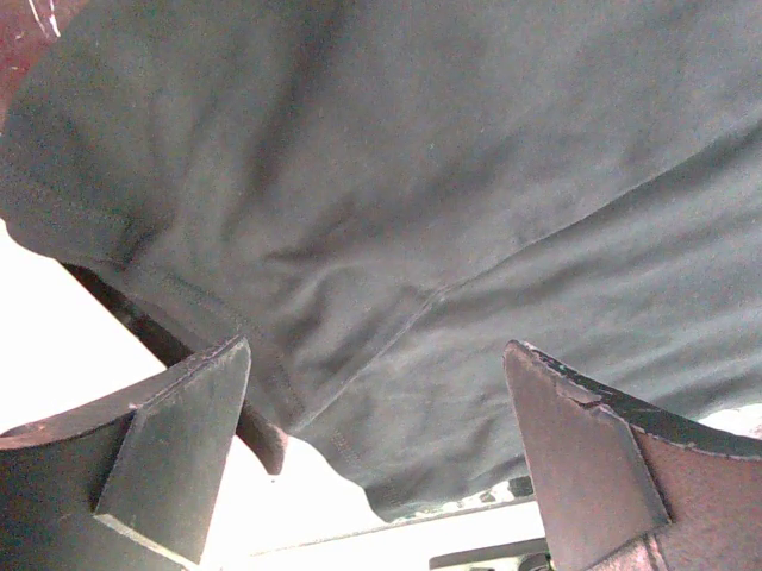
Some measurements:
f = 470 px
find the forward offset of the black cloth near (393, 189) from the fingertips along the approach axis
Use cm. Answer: Roughly 7.1 cm
